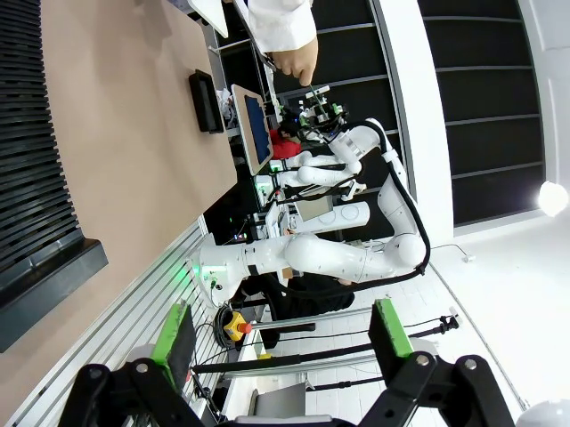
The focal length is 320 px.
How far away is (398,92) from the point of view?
430.3cm

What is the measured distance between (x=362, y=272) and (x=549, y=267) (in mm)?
4231

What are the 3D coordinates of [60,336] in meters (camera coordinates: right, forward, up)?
(-0.243, 0.273, -0.128)

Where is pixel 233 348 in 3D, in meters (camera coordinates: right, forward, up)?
(-0.184, 1.095, -0.471)

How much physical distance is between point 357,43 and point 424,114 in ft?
4.800

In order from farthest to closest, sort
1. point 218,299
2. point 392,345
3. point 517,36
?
1. point 517,36
2. point 218,299
3. point 392,345

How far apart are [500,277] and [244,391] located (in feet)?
12.873

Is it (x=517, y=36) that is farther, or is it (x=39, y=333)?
(x=517, y=36)

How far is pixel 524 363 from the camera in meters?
2.213

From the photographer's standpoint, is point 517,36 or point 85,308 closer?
point 85,308

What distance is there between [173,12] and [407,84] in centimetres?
425.5

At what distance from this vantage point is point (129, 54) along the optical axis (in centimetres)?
50.5

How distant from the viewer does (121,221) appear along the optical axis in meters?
0.441

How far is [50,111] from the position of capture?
279mm

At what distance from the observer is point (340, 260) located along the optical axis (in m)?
0.937

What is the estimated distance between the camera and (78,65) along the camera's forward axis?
0.358m

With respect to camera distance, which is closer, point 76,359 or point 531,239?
point 76,359

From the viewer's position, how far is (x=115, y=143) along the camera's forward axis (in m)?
0.449

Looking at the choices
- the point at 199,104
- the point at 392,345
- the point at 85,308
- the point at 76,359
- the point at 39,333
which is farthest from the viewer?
the point at 199,104

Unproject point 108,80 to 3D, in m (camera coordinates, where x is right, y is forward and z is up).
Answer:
(-0.285, 0.434, 0.223)

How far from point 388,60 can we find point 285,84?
1618 mm

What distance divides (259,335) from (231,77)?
13.642 ft

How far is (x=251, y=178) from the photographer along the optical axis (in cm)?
198.8
